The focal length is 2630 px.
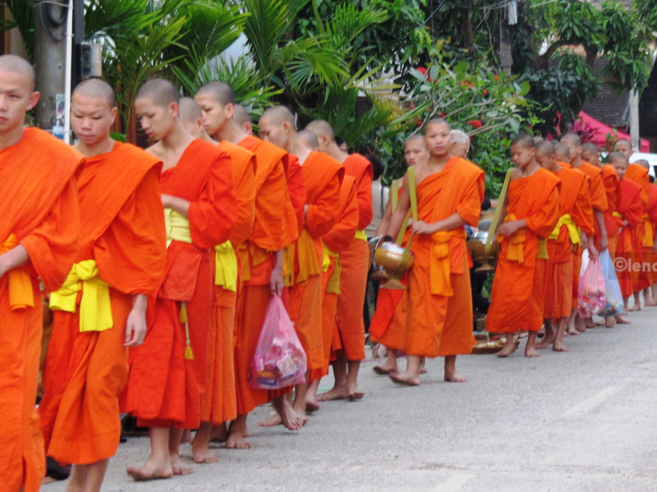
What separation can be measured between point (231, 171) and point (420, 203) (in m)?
6.49

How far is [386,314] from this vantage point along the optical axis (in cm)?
1973

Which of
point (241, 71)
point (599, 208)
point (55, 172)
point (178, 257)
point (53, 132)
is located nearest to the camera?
point (55, 172)

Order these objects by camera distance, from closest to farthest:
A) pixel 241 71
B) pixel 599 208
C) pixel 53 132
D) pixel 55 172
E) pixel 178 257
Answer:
pixel 55 172 → pixel 178 257 → pixel 53 132 → pixel 241 71 → pixel 599 208

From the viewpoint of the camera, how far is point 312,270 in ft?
53.1

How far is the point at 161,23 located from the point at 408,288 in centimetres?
358

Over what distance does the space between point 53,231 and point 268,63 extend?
15.1 meters

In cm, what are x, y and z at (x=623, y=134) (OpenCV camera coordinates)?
(712, -270, 6357)

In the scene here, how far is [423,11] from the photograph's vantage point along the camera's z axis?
37.6m

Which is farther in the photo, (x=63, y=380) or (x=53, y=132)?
(x=53, y=132)

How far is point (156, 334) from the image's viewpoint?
12.5m

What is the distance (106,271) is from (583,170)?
50.2 ft

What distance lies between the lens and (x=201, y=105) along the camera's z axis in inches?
547

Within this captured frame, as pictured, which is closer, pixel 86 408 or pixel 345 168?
pixel 86 408

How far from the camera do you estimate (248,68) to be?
2436cm

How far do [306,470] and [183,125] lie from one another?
189cm

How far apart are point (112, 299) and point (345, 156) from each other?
7.71 meters

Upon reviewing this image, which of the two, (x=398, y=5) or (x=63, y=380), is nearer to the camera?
(x=63, y=380)

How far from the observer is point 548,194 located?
22.5m

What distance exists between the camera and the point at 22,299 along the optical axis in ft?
30.4

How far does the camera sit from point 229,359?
45.0 feet

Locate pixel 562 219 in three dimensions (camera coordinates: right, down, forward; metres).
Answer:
(2.18, -0.25, 24.46)

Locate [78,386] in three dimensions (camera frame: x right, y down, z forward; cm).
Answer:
(-104, 58, 1088)
